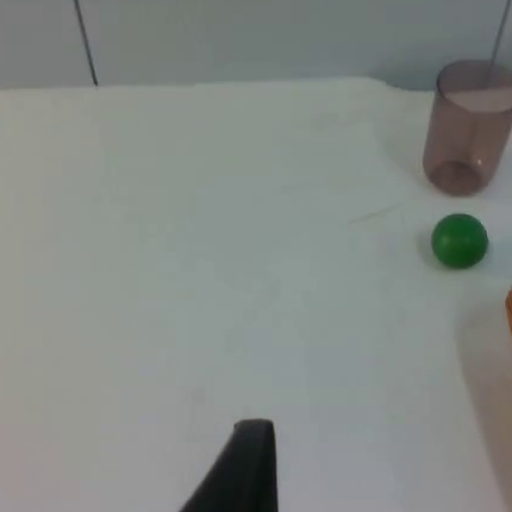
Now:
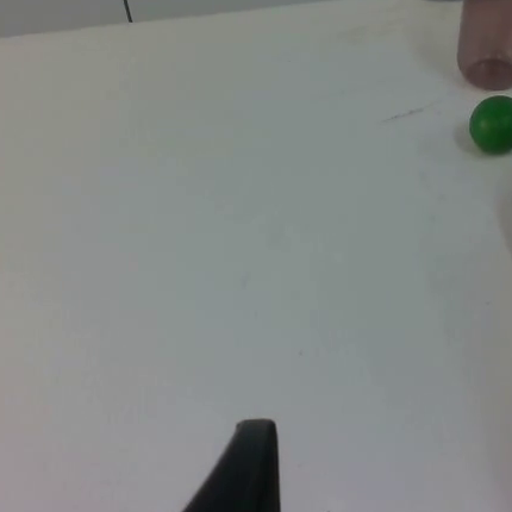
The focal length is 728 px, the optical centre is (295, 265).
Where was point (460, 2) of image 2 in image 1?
[430, 94]
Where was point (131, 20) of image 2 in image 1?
[96, 84]
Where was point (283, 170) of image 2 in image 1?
[245, 270]
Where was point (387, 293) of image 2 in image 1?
[340, 419]
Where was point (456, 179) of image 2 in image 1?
[416, 293]
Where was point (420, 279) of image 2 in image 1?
[374, 405]
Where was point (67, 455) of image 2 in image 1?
out of view
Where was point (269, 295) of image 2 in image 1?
[222, 415]
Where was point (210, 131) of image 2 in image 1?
[173, 219]
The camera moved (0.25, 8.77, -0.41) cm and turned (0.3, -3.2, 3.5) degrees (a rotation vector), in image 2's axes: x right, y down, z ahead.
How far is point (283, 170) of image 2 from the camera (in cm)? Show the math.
Match in image 1: (245, 270)
Lens distortion: small
Without the rotation = (245, 270) rotated by (-0.3, 3.2, -3.5) degrees = (286, 276)
Disparity in y = 276 - 170 = 106 px
Pixels from centre = 276 - 265 = 11 px
Depth = (focal length × move down - pixels from centre × move ahead) / disparity = (728 × 8.77 - 11 × (-0.41)) / 106 = (6384.56 - (-4.51)) / 106 = 6389.07 / 106 = 60.3 cm
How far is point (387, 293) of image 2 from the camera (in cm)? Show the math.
Match in image 1: (340, 419)
Lens distortion: small
Without the rotation = (340, 419) rotated by (-0.3, 3.2, -3.5) degrees = (391, 420)
Disparity in y = 420 - 293 = 127 px
Pixels from centre = 420 - 265 = 155 px
Depth = (focal length × move down - pixels from centre × move ahead) / disparity = (728 × 8.77 - 155 × (-0.41)) / 127 = (6384.56 - (-63.55)) / 127 = 6448.11 / 127 = 50.8 cm
